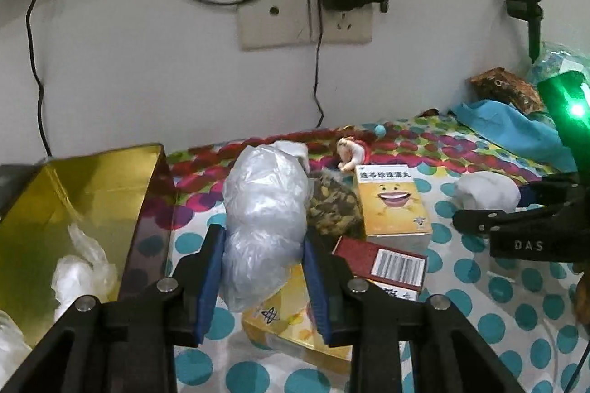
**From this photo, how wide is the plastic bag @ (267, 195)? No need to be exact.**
0.03 m wide.

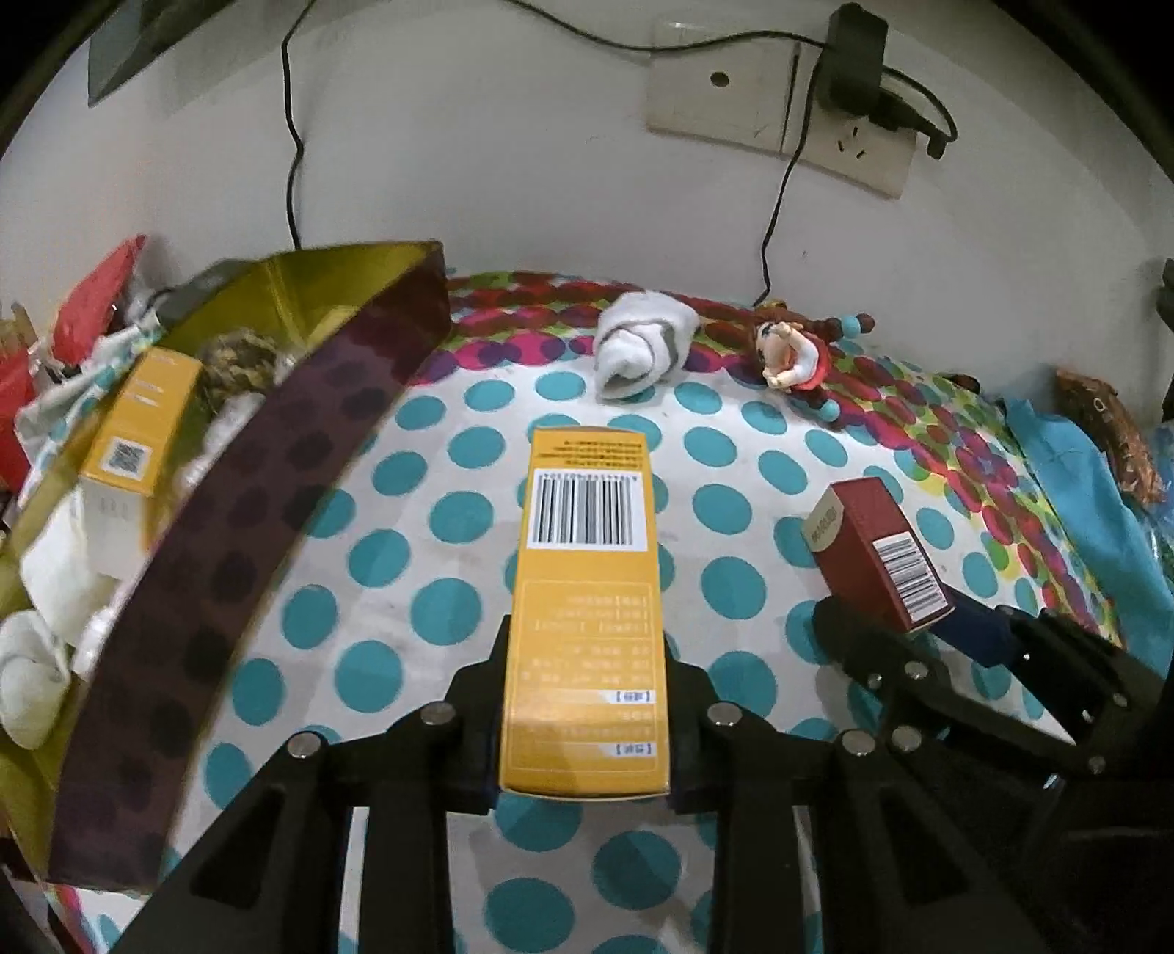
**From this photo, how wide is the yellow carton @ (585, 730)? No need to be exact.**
0.03 m wide.

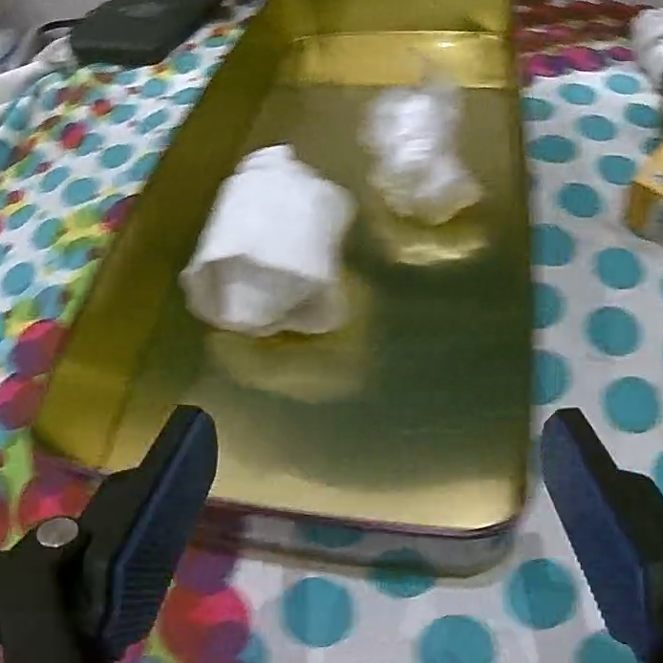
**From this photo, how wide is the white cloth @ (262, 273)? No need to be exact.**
0.05 m wide.

